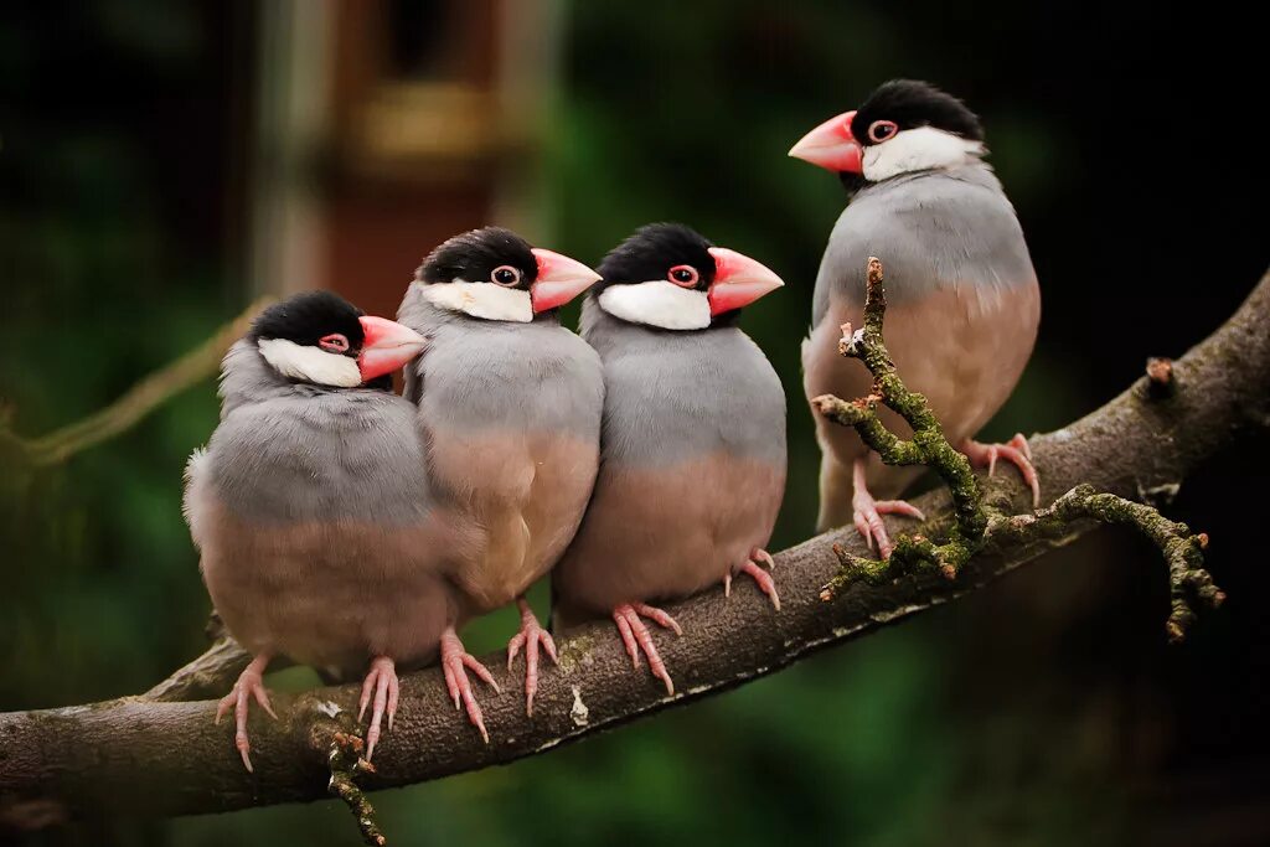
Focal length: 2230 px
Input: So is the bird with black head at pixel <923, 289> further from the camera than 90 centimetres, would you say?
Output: No.
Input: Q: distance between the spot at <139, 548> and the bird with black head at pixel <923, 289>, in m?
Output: Approximately 0.264 metres.
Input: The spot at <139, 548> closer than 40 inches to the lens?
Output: Yes.
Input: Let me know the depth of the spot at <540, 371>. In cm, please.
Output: Roughly 42.3 centimetres.
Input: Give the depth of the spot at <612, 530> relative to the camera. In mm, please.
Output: Around 439 millimetres.
